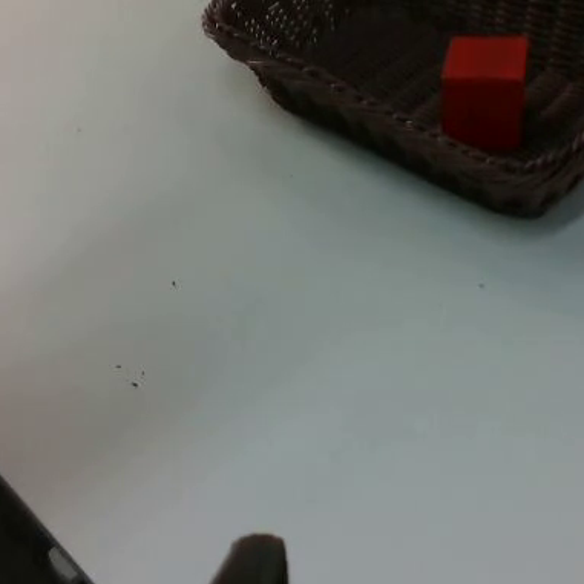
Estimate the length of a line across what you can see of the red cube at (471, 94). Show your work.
Real size ≈ 4.8 cm
Edge pixels: (442, 94), (523, 94)
Size in the image = 523 - 442 = 81 px
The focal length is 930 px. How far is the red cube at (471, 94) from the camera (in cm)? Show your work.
Depth = focal length * real size / size in the image = 930 * 4.8 / 81 = 55.1 cm
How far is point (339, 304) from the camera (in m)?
0.54
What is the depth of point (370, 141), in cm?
60.9
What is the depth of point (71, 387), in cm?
50.8
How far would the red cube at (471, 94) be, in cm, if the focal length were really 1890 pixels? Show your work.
Depth = focal length * real size / size in the image = 1890 * 4.8 / 81 = 112.0 cm
